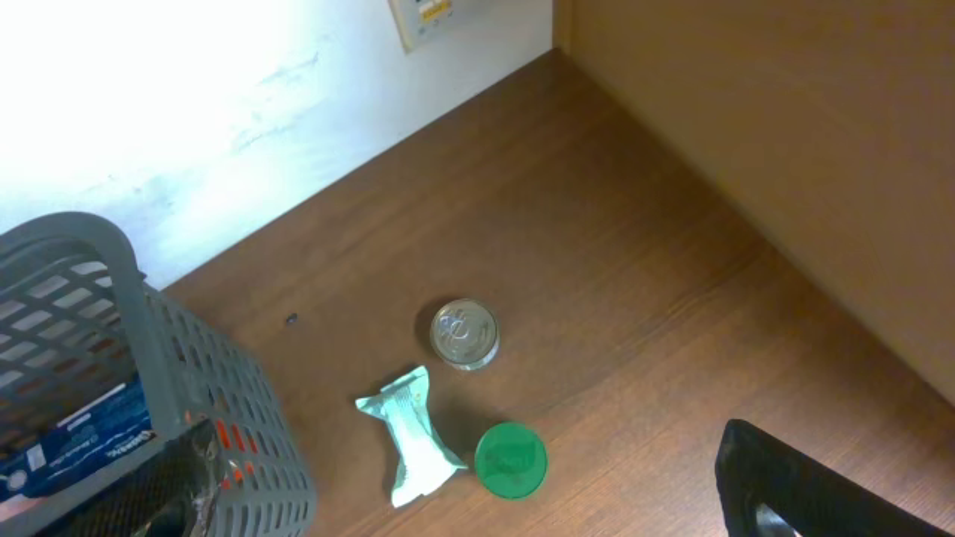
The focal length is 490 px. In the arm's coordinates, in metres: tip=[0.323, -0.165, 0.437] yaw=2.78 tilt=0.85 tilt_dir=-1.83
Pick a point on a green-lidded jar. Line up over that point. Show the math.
Green-lidded jar: pixel (512, 452)
Where the gripper would land: (520, 471)
Offset right in the picture ≈ -0.006 m
Offset up in the picture ≈ 0.016 m
Picture right, in the arm's axes = (cos(yaw), sin(yaw)) = (cos(2.78), sin(2.78)) = (-0.935, 0.354)
Picture up, in the arm's axes = (-sin(yaw), cos(yaw)) = (-0.354, -0.935)
Move = offset right × picture right + offset up × picture up = -0.006 × (-0.935, 0.354) + 0.016 × (-0.354, -0.935) = (0.000, -0.017) m
Target = tip + move = (0.323, -0.165) + (0.000, -0.017) = (0.323, -0.182) m
Length of the move = √(0.000² + (-0.017)²) = 0.017 m
Lined up already (within 0.02 m)? 0.017 < 0.02, so yes
